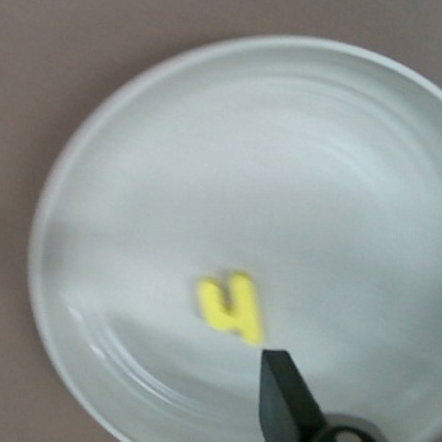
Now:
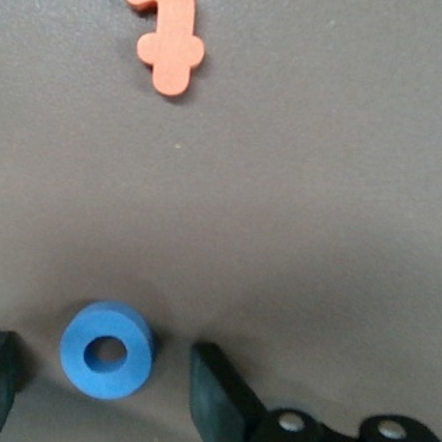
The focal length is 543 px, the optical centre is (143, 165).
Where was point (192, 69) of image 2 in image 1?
out of view
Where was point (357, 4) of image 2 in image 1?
out of view
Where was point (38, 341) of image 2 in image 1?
out of view
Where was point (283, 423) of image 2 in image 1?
on the gripper
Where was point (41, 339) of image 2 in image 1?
out of view
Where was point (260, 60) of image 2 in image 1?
out of view
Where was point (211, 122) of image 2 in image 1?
out of view
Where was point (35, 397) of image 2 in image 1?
out of view
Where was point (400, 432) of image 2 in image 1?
on the gripper
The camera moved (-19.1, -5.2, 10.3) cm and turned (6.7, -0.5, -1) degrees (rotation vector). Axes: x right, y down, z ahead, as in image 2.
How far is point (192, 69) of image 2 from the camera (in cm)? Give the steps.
Same point in image 1: out of view, so can't triangulate
Estimated depth ≈ 14.0 cm
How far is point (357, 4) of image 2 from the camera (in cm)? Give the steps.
Same point in image 1: out of view, so can't triangulate
Estimated depth ≈ 13.7 cm
